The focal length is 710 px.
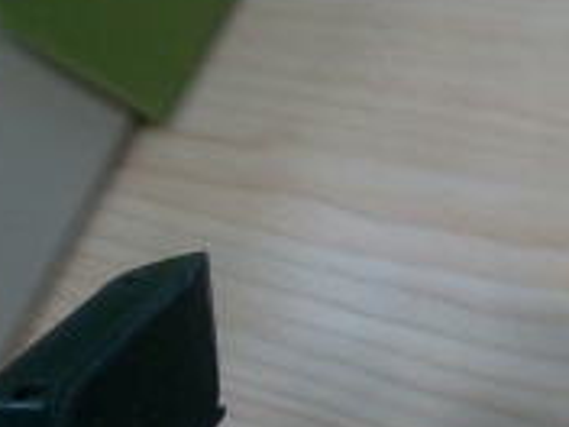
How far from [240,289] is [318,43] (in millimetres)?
93

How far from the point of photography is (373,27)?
237 mm

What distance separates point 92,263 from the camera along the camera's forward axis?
0.204 metres

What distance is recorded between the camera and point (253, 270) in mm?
191

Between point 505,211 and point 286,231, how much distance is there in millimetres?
60

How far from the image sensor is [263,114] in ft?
0.734

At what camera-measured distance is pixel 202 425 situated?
3.45 inches

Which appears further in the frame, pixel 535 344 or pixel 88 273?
pixel 88 273

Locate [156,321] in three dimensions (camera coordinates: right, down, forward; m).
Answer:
(-0.013, 0.012, 0.078)

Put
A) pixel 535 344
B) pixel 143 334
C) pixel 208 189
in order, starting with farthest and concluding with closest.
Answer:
pixel 208 189, pixel 535 344, pixel 143 334

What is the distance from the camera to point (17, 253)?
0.187m

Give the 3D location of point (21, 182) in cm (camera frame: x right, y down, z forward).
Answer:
(-6.1, -0.7, 18.5)

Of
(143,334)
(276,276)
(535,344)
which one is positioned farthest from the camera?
(276,276)

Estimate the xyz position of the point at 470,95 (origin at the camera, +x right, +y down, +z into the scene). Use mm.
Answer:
(57, -36, 211)

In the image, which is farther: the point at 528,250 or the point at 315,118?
the point at 315,118

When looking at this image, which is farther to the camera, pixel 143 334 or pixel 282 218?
pixel 282 218

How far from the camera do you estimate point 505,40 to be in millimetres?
221

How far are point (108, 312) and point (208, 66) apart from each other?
17.3 cm

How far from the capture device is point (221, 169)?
0.703 feet

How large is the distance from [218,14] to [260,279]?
100 mm

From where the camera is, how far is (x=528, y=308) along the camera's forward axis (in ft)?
0.545

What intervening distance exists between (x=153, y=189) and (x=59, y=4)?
0.188ft

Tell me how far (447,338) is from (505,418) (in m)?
0.025
